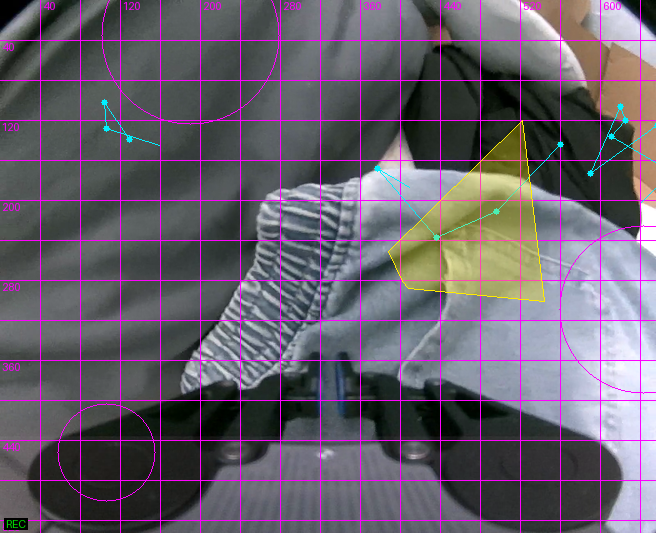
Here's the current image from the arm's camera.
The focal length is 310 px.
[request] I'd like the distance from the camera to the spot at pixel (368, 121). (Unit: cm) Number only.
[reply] 19.8
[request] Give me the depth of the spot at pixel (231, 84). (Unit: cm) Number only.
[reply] 12.7
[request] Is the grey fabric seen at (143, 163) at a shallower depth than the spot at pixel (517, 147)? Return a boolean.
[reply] True
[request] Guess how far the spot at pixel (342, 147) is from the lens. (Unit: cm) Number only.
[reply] 19.5
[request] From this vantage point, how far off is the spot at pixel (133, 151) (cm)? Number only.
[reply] 10.7
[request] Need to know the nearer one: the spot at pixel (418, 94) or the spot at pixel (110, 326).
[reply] spot at pixel (110, 326)
